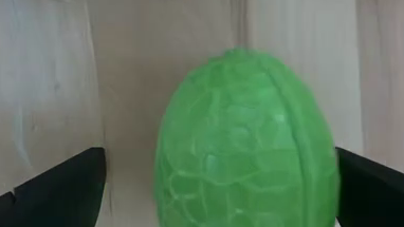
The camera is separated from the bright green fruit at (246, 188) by 8 centimetres.
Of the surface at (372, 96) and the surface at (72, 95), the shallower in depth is the surface at (72, 95).
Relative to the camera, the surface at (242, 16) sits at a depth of 12 centimetres.
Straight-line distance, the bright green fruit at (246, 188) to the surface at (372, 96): 8 centimetres.
